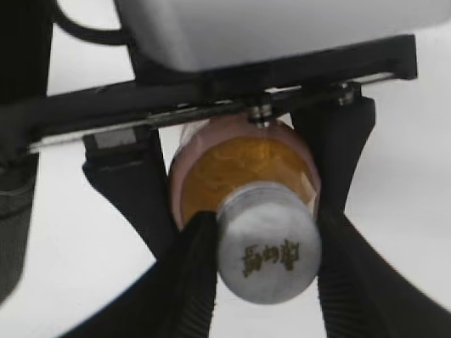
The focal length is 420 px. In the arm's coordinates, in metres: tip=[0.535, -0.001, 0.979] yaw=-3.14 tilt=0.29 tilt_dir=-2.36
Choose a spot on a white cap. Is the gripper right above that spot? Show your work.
White cap: at (267, 253)
Spot straight below the gripper: (269, 244)
Error right in the image ≈ -0.003 m
Error up in the image ≈ 0.004 m
Image right, in the arm's axes = (cos(yaw), sin(yaw)) = (cos(-3.14), sin(-3.14)) = (-1.000, -0.002)
Image up, in the arm's axes = (-sin(yaw), cos(yaw)) = (0.002, -1.000)
Move = error right × image right + error up × image up = -0.003 × (-1.000, -0.002) + 0.004 × (0.002, -1.000) = (0.003, -0.004) m
Target = tip + move = (0.535, -0.001) + (0.003, -0.004) = (0.538, -0.005) m
Distance to move = √(0.003² + (-0.004)²) = 0.005 m
Lined up (within 0.02 m)? 0.005 < 0.02, so yes
